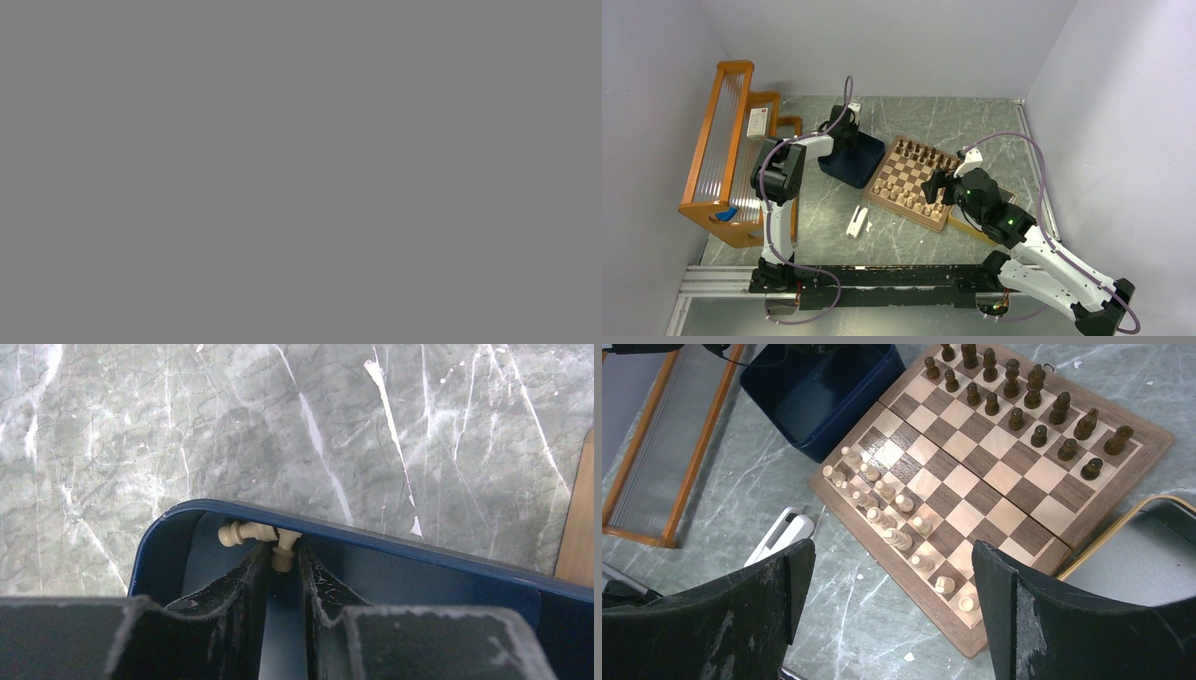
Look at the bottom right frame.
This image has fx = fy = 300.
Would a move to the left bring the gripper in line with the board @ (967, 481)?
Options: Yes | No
No
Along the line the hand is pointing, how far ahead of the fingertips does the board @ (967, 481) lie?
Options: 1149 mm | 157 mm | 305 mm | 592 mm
157 mm
